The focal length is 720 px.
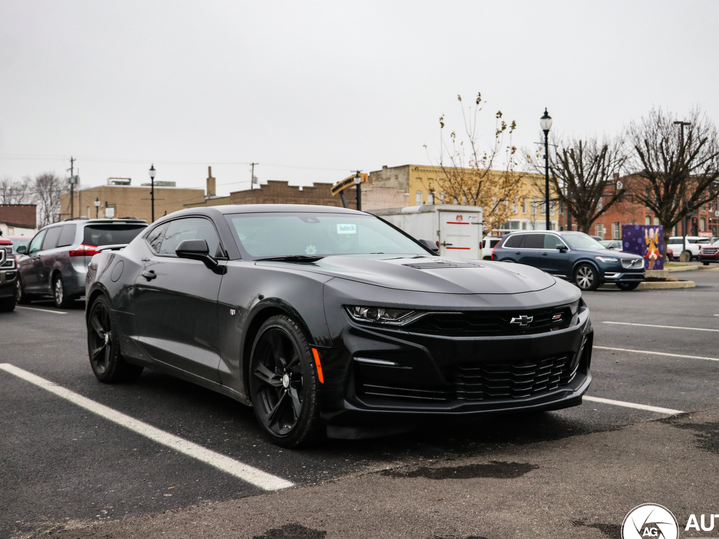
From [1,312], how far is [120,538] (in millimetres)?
12870

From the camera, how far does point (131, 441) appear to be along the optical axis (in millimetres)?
4612

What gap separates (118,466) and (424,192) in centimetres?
6536

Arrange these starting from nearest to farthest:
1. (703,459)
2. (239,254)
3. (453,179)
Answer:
(703,459) < (239,254) < (453,179)

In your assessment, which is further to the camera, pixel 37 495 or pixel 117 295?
pixel 117 295

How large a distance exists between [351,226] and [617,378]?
2.92m

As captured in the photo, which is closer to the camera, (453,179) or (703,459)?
(703,459)

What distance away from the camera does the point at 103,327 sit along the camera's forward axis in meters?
6.63

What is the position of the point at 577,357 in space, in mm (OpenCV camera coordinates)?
(1381, 558, 4550)

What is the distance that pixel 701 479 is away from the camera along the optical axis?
3.67m

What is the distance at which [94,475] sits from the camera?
155 inches

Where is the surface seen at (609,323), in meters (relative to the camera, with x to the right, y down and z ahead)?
(3.89, 0.84, 11.13)

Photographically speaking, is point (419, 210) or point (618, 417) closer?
point (618, 417)

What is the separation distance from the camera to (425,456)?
4155 mm

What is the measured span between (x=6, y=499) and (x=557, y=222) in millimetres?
74843

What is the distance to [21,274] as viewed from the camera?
646 inches

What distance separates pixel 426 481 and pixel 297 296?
1283 millimetres

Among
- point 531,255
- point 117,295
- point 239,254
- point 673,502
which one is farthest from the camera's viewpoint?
point 531,255

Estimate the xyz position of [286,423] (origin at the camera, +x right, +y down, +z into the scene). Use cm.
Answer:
(-44, 94, 443)

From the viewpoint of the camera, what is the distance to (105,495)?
11.9 ft

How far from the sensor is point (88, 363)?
768cm

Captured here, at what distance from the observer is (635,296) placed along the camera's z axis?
56.0ft

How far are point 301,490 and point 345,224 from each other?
243cm
